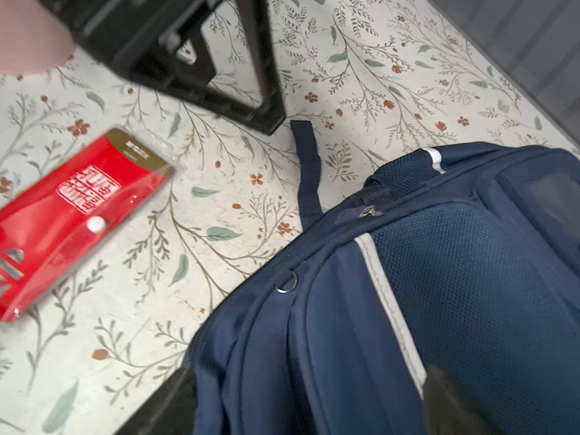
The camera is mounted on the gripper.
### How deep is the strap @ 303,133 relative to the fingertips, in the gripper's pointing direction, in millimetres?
Approximately 295 mm

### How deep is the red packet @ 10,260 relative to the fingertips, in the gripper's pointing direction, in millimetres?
Approximately 132 mm

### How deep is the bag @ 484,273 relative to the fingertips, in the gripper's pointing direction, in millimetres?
Approximately 84 mm

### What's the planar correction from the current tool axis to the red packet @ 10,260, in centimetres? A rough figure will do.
Left 22 cm / down 5 cm

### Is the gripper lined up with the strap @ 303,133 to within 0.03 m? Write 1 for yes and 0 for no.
1

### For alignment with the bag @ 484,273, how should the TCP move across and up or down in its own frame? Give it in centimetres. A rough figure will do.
Right 10 cm / down 3 cm

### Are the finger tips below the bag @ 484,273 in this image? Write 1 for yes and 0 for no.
1

